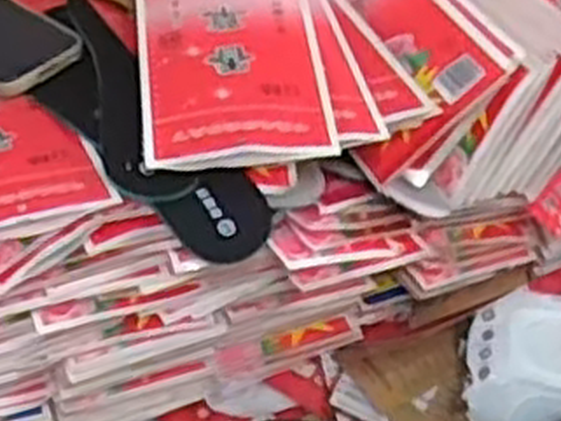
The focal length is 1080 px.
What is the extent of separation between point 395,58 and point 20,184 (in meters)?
0.277

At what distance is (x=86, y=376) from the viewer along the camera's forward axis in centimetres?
75.4

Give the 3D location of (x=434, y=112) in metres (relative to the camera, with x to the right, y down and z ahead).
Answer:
(0.102, -0.065, 0.734)

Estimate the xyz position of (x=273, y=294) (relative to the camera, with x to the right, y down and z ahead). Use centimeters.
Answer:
(-0.6, 6.2, 79.5)

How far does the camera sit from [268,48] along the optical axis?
726 mm

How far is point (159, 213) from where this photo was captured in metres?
0.673

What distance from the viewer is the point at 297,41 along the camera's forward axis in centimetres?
73.7

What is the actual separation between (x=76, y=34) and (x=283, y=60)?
15.6 cm

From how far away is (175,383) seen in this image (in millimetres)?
799

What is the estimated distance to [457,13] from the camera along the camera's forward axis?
77.0 centimetres

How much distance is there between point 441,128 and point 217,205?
0.566 ft

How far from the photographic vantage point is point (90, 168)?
2.204ft

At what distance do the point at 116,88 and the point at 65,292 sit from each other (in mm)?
139

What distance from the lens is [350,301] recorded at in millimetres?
841

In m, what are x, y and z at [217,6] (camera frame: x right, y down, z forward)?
(-0.044, -0.141, 0.755)

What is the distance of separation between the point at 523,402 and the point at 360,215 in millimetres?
178

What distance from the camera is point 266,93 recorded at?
696 millimetres

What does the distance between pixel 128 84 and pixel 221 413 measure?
270 mm
